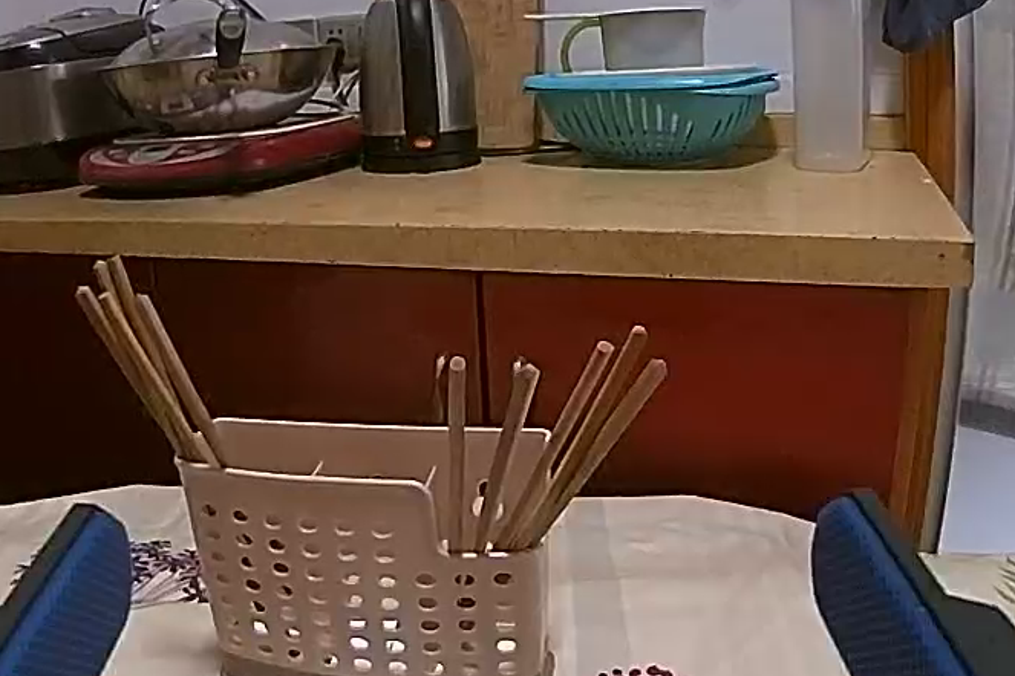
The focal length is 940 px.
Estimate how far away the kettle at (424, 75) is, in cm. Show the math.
Actual size: about 14.3 cm
Endpoints: (359, 78), (475, 74)
Size in pixels = sqrt((475 - 359)^2 + (78 - 74)^2) = 116 px
Depth = focal length * actual size / size in pixels = 940 * 14.3 / 116 = 115.9 cm
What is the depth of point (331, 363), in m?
0.888
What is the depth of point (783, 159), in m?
1.083
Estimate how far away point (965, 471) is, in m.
1.391
